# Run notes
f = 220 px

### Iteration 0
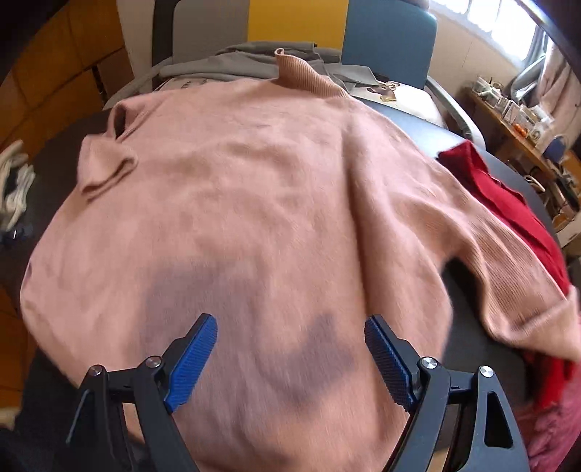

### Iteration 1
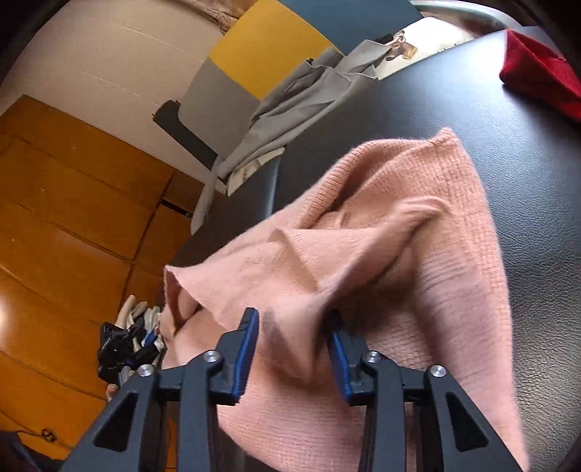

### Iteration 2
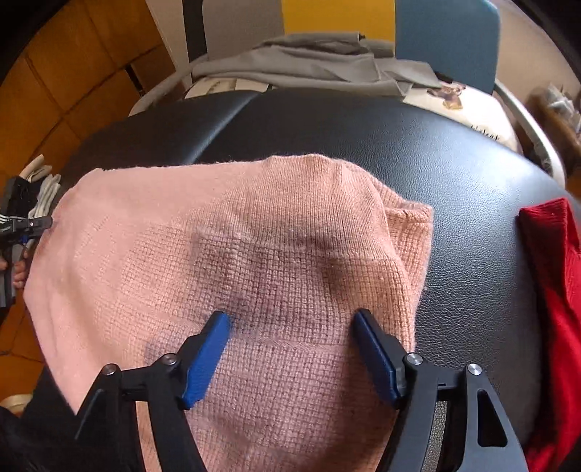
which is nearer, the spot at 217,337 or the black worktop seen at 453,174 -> the spot at 217,337
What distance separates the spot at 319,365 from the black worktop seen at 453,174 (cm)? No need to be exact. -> 22 cm
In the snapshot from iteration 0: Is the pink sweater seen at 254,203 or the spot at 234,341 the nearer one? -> the spot at 234,341
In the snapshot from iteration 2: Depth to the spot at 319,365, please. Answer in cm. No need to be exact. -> 10 cm
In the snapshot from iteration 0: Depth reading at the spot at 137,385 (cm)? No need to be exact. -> 6 cm
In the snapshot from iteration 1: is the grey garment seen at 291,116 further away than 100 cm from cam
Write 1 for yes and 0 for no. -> 0
